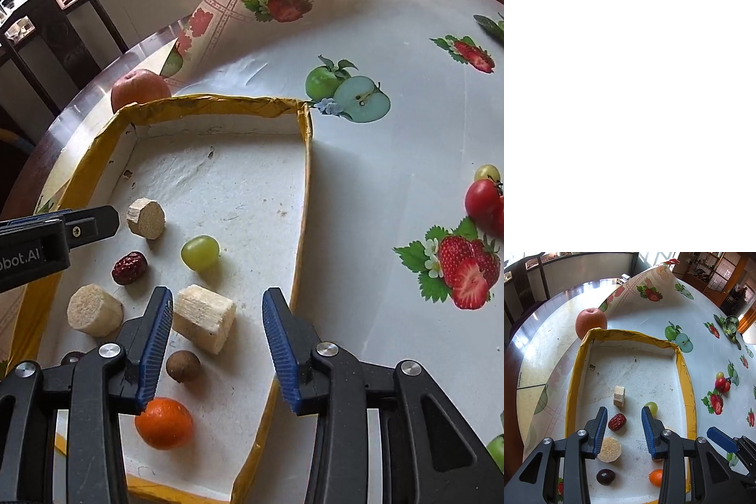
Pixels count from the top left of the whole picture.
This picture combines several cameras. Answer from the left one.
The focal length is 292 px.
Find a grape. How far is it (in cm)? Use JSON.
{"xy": [201, 251], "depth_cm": 19.7}
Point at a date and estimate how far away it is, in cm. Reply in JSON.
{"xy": [130, 267], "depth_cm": 20.6}
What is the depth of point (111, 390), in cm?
6.6
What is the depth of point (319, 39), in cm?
27.9
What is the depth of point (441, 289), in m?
0.150
